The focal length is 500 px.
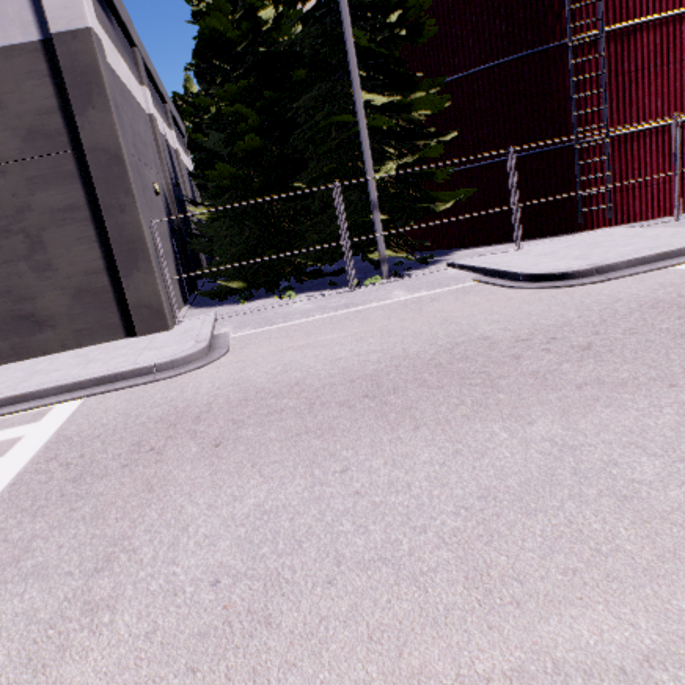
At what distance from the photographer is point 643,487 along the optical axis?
409 centimetres

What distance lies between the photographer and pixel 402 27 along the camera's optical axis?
52.0ft

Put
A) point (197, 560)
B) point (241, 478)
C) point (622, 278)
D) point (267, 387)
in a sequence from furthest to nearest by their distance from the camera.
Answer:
1. point (622, 278)
2. point (267, 387)
3. point (241, 478)
4. point (197, 560)

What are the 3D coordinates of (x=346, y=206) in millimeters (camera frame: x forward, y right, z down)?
(17194, 54, -4600)

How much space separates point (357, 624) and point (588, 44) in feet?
62.8

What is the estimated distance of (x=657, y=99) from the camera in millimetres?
16996

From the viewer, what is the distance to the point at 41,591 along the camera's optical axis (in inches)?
152

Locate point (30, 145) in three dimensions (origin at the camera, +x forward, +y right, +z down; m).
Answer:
(11.84, -7.77, -4.89)

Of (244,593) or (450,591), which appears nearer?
(450,591)

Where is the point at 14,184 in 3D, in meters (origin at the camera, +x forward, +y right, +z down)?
(11.94, -8.26, -3.96)

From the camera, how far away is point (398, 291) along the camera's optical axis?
45.2ft

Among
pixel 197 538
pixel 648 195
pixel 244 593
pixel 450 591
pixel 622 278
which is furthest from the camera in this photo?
pixel 648 195

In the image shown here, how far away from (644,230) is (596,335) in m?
9.22

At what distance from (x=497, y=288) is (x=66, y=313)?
11.0 metres

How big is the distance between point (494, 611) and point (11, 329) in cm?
1374

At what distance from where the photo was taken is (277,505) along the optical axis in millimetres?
4603

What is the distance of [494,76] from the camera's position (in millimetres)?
17831

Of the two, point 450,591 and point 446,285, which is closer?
point 450,591

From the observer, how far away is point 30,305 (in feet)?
41.4

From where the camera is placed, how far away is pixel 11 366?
12.3 metres

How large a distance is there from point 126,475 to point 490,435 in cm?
411

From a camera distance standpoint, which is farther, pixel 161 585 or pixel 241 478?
pixel 241 478

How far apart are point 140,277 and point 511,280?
935cm
